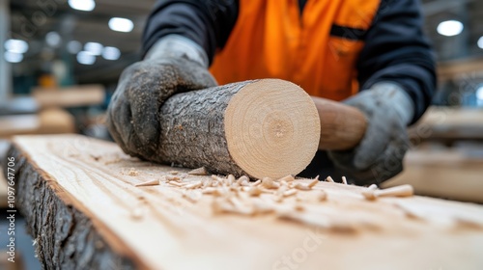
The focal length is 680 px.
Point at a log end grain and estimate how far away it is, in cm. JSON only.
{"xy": [271, 128], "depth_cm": 70.4}
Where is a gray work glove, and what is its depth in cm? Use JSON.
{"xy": [154, 92], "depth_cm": 80.6}
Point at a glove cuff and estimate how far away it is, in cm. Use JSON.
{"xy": [178, 49], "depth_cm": 90.6}
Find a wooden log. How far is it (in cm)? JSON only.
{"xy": [241, 129], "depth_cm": 69.9}
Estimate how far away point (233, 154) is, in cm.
69.6
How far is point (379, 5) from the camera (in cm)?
111.4
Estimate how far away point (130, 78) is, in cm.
81.5
